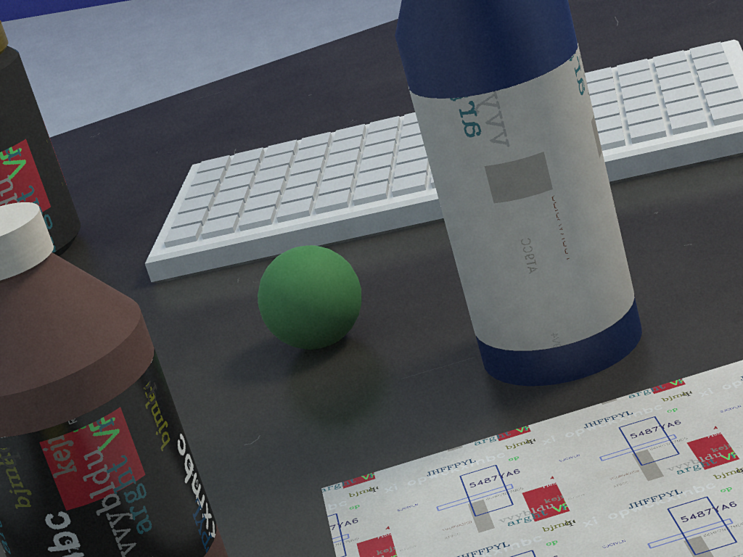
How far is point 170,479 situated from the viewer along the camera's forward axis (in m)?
0.527

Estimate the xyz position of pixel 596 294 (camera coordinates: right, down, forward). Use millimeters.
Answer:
(81, 6, 606)

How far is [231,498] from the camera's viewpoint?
60.2 cm

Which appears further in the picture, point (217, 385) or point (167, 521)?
point (217, 385)

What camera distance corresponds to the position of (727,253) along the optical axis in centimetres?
67.7

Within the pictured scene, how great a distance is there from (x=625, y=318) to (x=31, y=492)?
0.755 feet

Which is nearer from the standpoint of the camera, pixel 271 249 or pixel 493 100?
pixel 493 100

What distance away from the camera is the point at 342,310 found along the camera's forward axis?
2.223 feet

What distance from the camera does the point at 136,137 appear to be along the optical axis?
1.051 m

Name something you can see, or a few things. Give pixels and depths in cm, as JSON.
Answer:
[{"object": "keyboard", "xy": [396, 176], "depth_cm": 81.1}]

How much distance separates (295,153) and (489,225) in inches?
12.37

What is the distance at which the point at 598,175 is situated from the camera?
600 mm

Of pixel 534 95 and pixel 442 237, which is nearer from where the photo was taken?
pixel 534 95

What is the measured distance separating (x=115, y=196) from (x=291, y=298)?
12.17 inches

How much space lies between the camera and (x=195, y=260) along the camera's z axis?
80.5 centimetres

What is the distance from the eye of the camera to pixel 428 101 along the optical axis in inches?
23.00

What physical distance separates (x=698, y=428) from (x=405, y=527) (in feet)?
0.338

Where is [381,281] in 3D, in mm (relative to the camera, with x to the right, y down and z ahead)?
(4, 1, 744)
